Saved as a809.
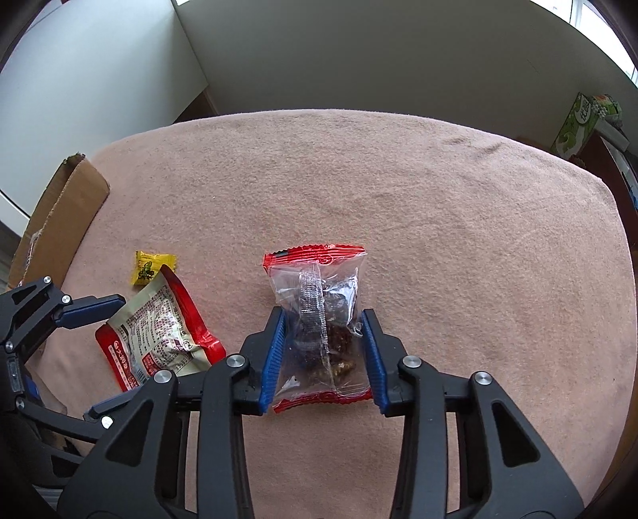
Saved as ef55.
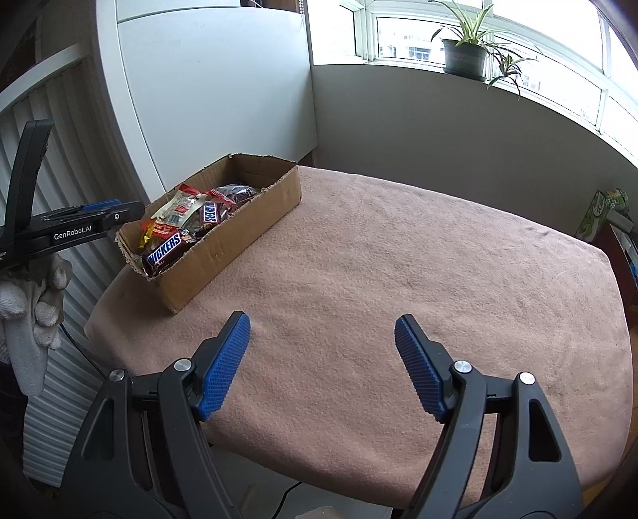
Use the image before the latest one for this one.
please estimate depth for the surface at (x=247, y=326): 13 centimetres.
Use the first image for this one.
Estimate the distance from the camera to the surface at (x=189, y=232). 17 centimetres.
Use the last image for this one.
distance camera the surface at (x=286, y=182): 32 centimetres.
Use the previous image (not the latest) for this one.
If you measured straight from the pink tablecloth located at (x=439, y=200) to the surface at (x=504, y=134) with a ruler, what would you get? 66 centimetres.
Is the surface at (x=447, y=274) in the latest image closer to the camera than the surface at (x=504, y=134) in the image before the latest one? Yes.
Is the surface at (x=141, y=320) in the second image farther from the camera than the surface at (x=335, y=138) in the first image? Yes.
